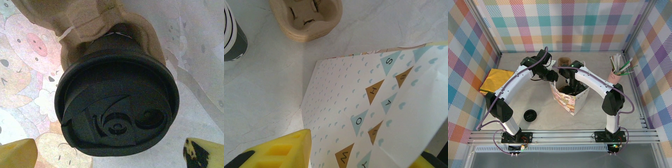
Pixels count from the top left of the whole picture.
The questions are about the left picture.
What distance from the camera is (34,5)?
134 millimetres

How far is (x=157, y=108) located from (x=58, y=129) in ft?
0.267

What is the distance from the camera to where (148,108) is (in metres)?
0.093

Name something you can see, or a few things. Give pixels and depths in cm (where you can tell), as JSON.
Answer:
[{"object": "beige pulp holder", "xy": [93, 19]}, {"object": "takeout coffee", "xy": [117, 106], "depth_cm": 8.9}]

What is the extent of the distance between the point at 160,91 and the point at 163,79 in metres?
0.010

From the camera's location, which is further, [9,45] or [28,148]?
[9,45]

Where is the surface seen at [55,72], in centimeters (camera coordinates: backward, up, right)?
(-15.5, 1.1, -5.6)

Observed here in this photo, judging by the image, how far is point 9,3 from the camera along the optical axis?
0.137 meters

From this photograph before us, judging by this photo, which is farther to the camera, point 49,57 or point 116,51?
point 49,57

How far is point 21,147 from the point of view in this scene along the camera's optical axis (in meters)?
0.077

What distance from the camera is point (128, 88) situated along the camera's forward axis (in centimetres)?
8.4

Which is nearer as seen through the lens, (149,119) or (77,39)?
(149,119)

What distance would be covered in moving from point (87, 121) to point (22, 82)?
2.61 inches

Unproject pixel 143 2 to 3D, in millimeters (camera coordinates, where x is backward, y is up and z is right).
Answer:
(-173, 89, 34)

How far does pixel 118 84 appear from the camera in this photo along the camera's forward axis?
0.082 metres

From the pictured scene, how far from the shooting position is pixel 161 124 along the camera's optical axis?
0.098 m

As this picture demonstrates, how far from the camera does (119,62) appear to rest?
89 mm
